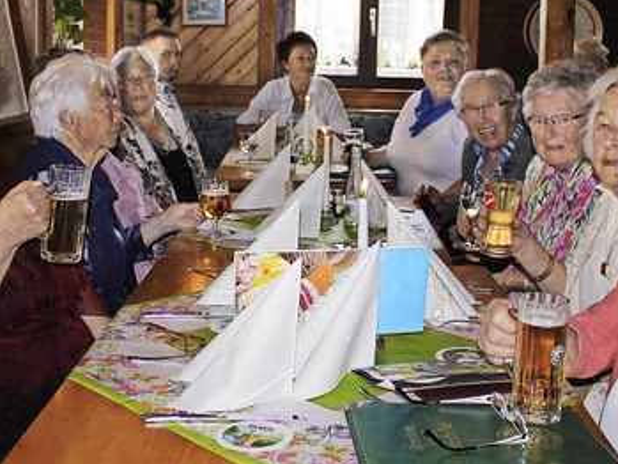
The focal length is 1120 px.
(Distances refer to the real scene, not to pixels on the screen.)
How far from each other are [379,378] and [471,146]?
3221 mm

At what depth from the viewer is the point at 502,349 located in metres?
1.94

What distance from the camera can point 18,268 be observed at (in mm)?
2551

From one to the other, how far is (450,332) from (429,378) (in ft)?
1.21

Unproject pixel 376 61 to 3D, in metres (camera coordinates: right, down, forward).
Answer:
(0.65, -1.65, 10.83)

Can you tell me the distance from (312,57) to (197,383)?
6558 millimetres

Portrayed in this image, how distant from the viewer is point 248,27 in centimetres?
1068

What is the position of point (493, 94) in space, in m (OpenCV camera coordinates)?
(0.73, -0.54, 4.45)

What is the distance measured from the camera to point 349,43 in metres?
10.9

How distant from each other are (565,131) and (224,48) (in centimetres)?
770

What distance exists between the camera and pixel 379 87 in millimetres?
10881

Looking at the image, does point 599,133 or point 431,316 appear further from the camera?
point 599,133

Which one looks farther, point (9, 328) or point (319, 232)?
point (319, 232)

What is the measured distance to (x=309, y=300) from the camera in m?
1.88

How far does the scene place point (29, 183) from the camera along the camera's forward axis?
2299 mm

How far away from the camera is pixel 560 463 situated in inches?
59.2

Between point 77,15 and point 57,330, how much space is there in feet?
16.1

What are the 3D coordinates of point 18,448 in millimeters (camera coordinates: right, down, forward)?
(-408, 305, 1563)

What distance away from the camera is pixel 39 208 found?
2.27m

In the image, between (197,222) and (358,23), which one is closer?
(197,222)

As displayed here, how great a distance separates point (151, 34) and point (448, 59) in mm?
1915

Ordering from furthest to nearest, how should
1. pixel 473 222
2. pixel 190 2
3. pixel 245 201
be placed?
pixel 190 2
pixel 245 201
pixel 473 222

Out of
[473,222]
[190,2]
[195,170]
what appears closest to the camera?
[473,222]
